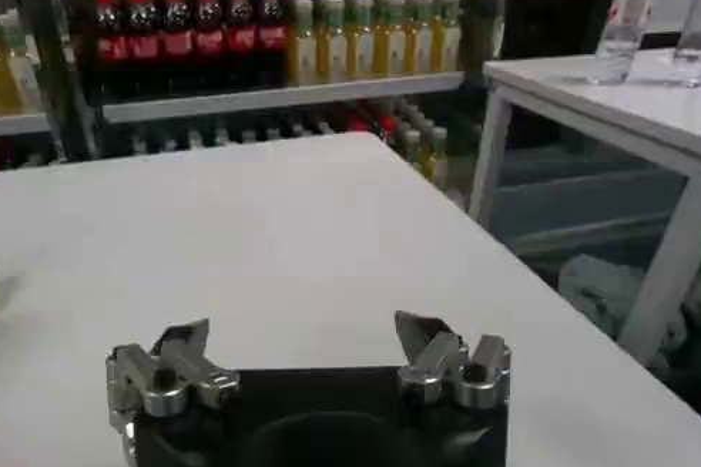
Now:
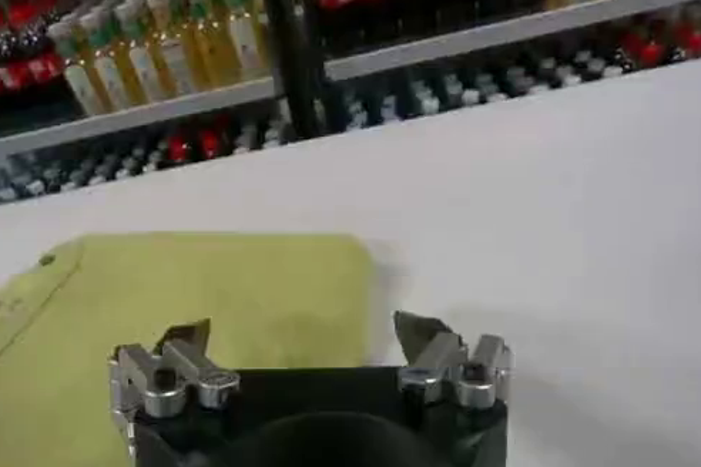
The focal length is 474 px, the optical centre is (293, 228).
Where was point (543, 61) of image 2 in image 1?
[294, 125]
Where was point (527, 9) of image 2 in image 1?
[274, 85]
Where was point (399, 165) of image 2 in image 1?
[88, 191]
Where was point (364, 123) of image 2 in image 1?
hidden
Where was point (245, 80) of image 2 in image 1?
[27, 112]
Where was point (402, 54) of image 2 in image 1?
[171, 107]
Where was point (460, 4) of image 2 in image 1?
[220, 74]
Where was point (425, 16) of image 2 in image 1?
[191, 79]
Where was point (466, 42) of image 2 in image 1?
[223, 103]
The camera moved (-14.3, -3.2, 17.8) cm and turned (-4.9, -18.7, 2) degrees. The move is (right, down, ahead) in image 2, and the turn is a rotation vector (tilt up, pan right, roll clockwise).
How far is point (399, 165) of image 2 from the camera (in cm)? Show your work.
Match in image 1: (88, 191)
Lens distortion: small
Corrected for the turn = (88, 191) rotated by (4.9, 18.7, -2) degrees = (251, 158)
Disparity in x = 251 − 399 = -148 px
Pixels from centre = 251 − 293 = -42 px
Depth = (focal length × move right − pixels from centre × move ahead) ÷ disparity = (474 × (-14.3) − (-42) × 17.8) ÷ (-148) = (-6778.2 − (-747.6)) ÷ (-148) = -6030.6 ÷ (-148) = 40.7 cm
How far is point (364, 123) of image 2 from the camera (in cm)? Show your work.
Match in image 1: hidden, so can't triangulate
Depth ≈ 104.6 cm
